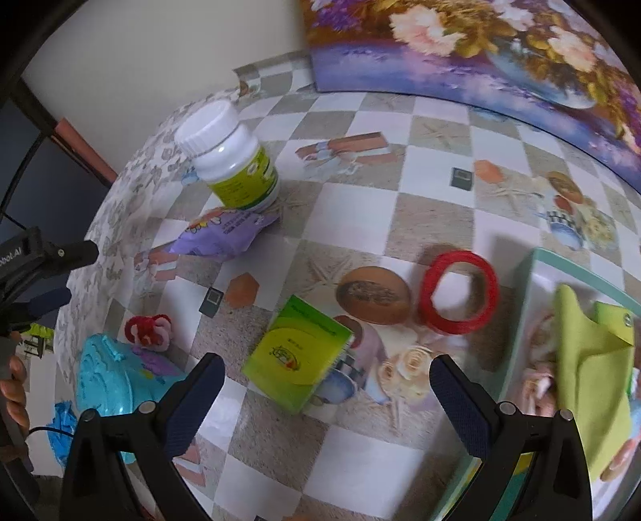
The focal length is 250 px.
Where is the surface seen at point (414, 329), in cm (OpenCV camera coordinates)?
(5.9, 3.1, 15.2)

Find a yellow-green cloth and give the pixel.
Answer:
(589, 385)

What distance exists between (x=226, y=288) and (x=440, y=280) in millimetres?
165

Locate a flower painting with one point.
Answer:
(481, 44)

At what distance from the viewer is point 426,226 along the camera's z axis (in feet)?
0.568

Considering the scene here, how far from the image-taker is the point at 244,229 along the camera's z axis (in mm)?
180

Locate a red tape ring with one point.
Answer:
(459,297)

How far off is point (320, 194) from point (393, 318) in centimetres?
12.3

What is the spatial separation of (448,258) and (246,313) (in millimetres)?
151

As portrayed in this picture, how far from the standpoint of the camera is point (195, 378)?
80mm

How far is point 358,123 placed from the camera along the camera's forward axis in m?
0.231

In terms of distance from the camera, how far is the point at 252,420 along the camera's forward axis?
155mm

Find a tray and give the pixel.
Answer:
(521, 317)

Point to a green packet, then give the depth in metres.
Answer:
(299, 353), 0.141 metres

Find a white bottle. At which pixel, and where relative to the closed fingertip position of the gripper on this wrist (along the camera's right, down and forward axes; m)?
(230, 168), offset (-0.070, -0.120, 0.028)

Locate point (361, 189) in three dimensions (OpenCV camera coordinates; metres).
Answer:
(0.031, -0.079, 0.198)

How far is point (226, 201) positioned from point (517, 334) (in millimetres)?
235

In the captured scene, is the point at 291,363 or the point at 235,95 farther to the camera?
the point at 235,95

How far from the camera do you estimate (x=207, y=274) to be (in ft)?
0.683

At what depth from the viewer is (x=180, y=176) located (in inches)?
11.27

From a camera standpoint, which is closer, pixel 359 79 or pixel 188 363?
pixel 188 363

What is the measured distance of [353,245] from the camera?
0.182 metres

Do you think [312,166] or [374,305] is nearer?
[374,305]
